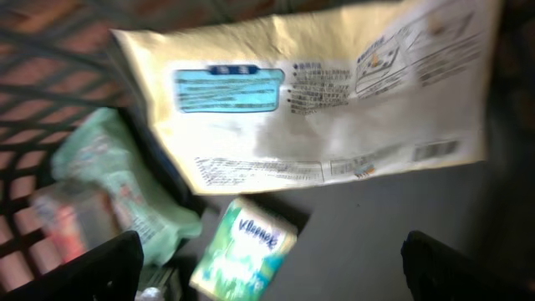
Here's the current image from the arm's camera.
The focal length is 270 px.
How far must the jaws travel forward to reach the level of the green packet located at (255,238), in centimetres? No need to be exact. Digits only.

9

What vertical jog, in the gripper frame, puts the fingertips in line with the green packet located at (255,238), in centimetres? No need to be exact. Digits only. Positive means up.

-8

